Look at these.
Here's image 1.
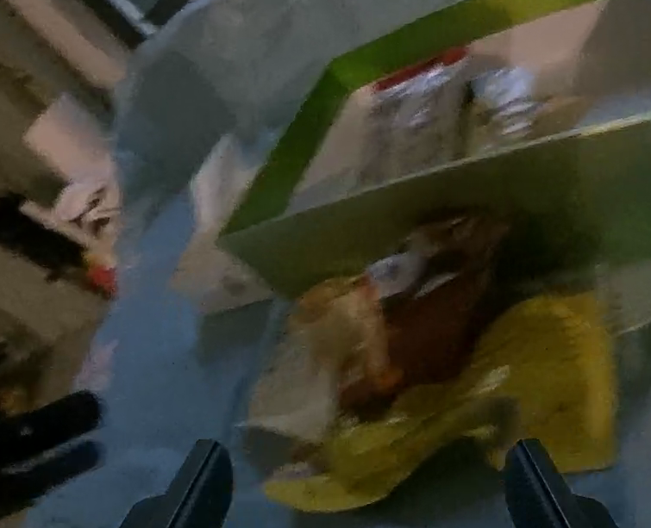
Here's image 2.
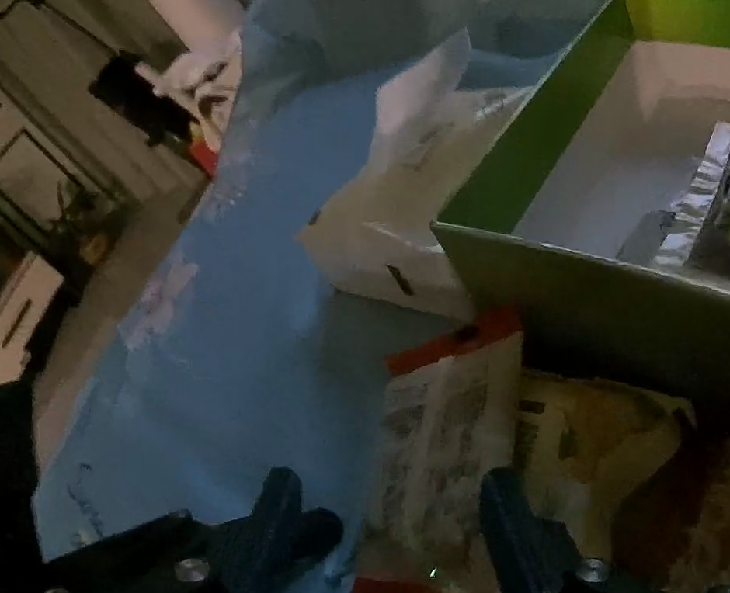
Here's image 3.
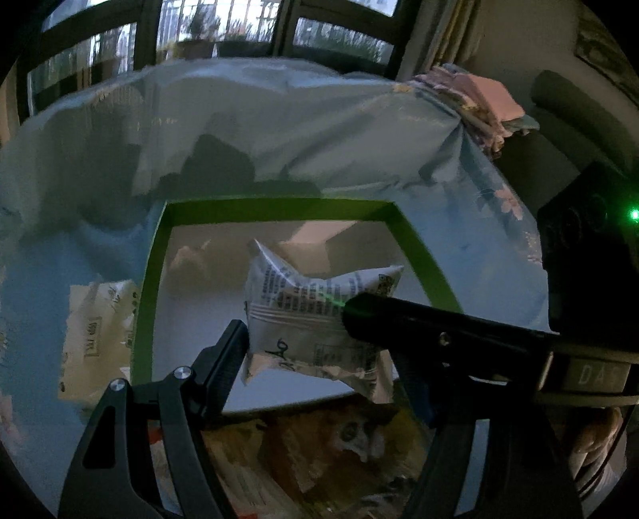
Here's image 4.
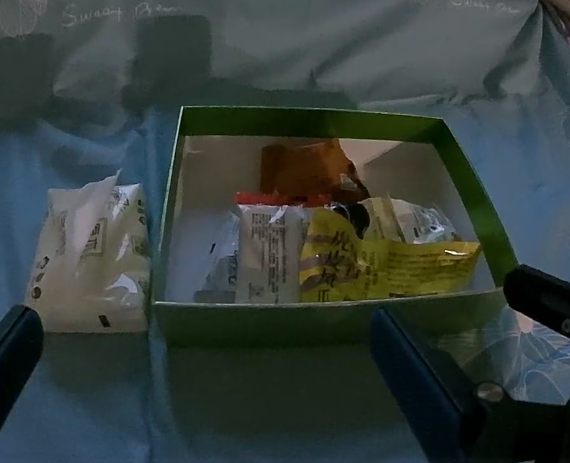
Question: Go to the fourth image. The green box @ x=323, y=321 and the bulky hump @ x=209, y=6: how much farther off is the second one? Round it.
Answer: Around 18 cm deeper.

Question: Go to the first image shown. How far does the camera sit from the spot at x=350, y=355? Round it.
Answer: 25 cm, roughly.

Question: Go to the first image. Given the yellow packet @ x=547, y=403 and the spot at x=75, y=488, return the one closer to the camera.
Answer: Pretty sure it's the yellow packet @ x=547, y=403.

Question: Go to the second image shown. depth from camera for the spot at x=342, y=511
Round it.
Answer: Approximately 17 cm.

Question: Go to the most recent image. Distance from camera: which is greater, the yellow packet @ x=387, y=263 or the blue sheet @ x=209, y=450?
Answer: The yellow packet.

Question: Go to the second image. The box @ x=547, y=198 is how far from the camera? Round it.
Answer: 17 cm from the camera.

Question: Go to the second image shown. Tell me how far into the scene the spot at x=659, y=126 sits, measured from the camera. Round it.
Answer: Approximately 19 cm.

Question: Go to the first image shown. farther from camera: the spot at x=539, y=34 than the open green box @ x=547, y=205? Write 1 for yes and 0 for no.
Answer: 1

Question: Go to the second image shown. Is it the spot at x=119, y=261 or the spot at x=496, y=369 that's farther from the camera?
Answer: The spot at x=119, y=261 is deeper.

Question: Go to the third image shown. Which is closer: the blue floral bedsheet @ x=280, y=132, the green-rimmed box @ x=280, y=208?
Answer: the green-rimmed box

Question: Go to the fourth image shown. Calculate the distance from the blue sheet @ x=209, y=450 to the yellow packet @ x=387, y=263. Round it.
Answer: Somewhere around 17 cm.

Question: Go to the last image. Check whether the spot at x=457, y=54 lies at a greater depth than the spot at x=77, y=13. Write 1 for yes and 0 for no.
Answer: 1

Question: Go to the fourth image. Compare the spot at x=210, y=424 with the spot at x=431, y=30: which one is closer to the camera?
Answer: The spot at x=210, y=424 is closer.

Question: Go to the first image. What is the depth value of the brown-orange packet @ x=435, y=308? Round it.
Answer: It's about 19 cm away.

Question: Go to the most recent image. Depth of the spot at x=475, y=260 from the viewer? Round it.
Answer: Depth: 29 cm.

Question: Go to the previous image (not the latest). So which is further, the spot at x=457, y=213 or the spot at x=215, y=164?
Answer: It would be the spot at x=457, y=213.

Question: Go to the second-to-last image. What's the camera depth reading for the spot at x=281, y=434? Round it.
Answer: Around 15 cm.

